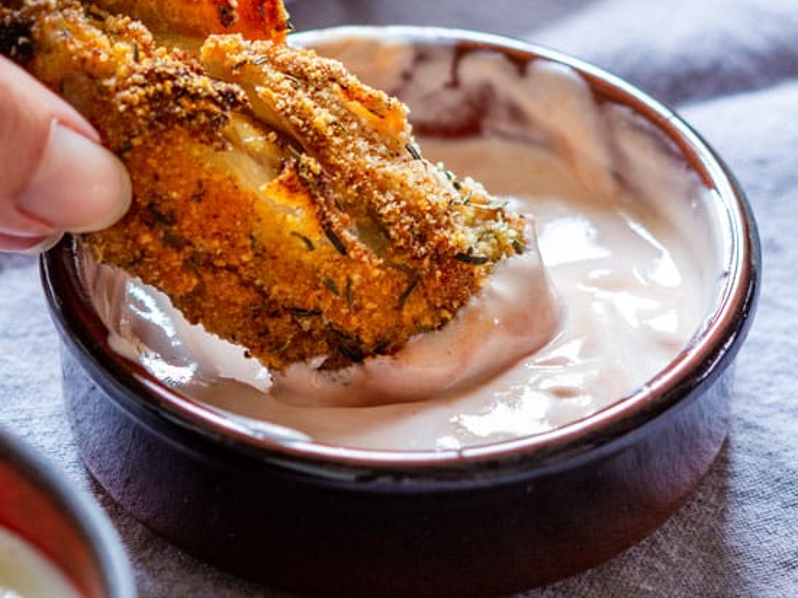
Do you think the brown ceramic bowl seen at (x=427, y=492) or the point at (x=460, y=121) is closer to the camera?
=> the brown ceramic bowl seen at (x=427, y=492)
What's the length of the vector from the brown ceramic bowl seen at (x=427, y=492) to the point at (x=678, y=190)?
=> about 8.3 centimeters
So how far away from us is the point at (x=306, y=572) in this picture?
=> about 35.7 centimeters
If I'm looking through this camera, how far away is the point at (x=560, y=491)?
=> about 34.7 centimeters
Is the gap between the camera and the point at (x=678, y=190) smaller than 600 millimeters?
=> yes
